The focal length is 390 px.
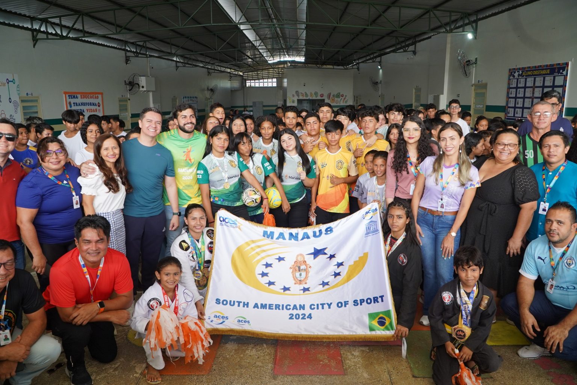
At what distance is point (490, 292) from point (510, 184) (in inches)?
34.0

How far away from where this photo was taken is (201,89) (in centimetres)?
2416

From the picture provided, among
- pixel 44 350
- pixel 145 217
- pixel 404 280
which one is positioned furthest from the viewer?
pixel 145 217

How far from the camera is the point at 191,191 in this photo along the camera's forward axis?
3516 mm

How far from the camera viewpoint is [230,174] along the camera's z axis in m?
3.53

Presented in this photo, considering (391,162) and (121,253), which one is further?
(391,162)

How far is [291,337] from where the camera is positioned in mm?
2691

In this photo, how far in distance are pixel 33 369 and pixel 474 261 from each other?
275cm

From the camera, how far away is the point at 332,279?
2746mm

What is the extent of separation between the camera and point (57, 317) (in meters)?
2.51

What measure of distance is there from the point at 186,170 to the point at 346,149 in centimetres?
190

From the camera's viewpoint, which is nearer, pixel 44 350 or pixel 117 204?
pixel 44 350

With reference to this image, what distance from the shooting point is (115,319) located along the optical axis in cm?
253

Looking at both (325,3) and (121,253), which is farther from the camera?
(325,3)

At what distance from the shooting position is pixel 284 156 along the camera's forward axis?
395 centimetres

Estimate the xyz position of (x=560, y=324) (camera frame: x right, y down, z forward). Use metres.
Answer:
(1.74, 0.84, 2.47)

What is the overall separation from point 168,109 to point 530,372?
1862 centimetres

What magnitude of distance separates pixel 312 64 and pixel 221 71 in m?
6.76

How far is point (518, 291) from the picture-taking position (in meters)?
2.74

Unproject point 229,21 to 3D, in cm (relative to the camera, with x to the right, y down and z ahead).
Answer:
(-193, -559, 1266)

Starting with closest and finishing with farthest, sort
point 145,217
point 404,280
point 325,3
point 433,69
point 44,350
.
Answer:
point 44,350
point 404,280
point 145,217
point 325,3
point 433,69

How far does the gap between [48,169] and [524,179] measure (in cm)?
344

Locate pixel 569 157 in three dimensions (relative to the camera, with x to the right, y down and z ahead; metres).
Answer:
(2.62, -0.32, 3.61)
